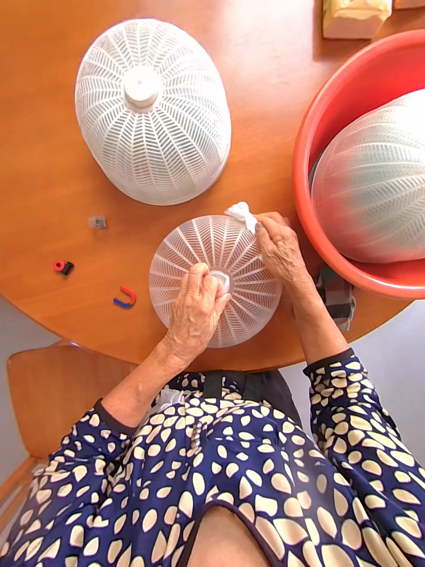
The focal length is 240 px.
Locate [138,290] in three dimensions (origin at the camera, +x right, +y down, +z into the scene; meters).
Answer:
(-0.149, 0.013, 0.475)

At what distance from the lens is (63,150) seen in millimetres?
458

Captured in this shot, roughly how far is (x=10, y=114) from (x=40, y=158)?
98 millimetres

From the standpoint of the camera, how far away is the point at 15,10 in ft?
1.426

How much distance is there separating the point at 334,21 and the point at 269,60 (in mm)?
114

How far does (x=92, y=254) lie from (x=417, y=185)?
0.529 metres

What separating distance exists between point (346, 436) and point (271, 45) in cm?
63.6

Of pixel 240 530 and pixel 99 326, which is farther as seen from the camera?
pixel 99 326

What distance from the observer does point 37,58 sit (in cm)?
44.7

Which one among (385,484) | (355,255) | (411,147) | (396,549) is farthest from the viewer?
(355,255)

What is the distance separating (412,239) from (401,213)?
42mm

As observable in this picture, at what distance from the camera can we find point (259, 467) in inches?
8.88

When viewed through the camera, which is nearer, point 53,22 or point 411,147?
point 411,147

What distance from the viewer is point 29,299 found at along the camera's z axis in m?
0.476

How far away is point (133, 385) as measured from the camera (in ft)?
1.001

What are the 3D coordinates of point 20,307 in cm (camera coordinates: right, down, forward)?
(-38.6, 4.9, 47.4)

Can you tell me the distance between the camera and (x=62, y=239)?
0.470m

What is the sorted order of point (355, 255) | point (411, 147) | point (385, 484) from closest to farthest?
point (385, 484) → point (411, 147) → point (355, 255)

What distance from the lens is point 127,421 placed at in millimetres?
299

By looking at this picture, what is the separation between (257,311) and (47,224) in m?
0.439

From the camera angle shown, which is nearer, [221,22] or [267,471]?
[267,471]

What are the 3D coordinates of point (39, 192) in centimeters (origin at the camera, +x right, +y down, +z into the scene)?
(-33.2, -17.5, 45.4)

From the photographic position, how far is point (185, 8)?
43.9cm
